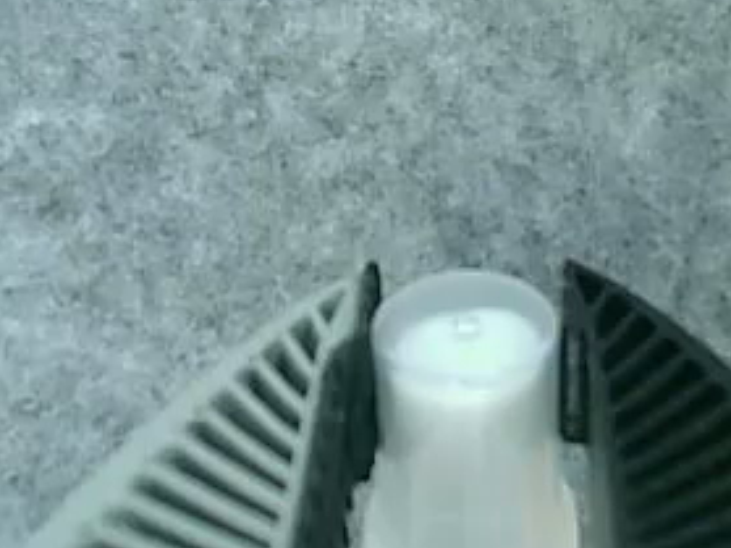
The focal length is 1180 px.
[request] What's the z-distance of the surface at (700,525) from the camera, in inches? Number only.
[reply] 3.8
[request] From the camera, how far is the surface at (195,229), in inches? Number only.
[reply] 7.8
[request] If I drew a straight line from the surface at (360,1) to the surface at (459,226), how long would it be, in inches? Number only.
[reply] 1.7
